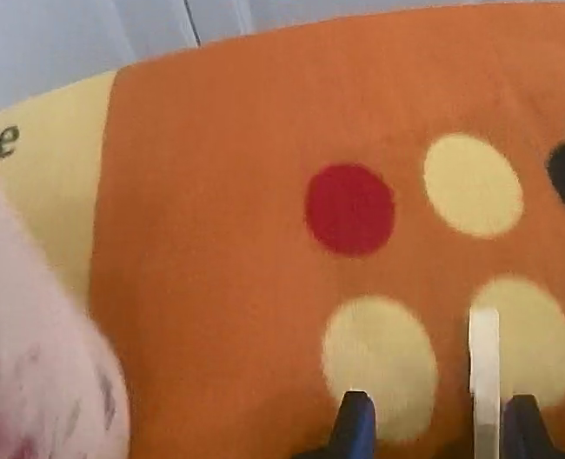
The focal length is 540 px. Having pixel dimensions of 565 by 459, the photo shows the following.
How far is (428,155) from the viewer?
175 millimetres

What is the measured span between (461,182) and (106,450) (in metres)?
0.134

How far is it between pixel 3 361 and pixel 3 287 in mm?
14

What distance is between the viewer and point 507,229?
0.507 feet

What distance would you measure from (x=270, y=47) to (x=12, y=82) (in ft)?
2.088

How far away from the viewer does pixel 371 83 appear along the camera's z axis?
0.199 meters

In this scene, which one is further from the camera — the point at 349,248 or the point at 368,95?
the point at 368,95

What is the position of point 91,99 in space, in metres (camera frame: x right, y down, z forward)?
(-0.089, -0.059, 0.229)

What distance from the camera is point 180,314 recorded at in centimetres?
16.2

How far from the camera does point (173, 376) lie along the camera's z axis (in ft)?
0.499

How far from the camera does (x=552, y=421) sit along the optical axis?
121 mm

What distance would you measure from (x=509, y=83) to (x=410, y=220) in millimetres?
75

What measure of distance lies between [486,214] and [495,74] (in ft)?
0.220

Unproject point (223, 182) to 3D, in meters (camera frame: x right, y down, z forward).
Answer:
(-0.021, -0.016, 0.186)

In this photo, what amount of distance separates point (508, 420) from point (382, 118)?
11.8 centimetres

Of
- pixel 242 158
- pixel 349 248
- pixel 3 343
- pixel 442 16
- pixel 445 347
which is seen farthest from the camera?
pixel 442 16

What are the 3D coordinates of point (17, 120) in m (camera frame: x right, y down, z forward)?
(-0.132, -0.054, 0.236)

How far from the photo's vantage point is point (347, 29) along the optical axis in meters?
0.219

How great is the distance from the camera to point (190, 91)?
0.709 feet

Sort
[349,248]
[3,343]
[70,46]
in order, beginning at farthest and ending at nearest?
1. [70,46]
2. [349,248]
3. [3,343]

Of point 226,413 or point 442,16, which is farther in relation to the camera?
point 442,16

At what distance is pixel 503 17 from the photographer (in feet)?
0.686
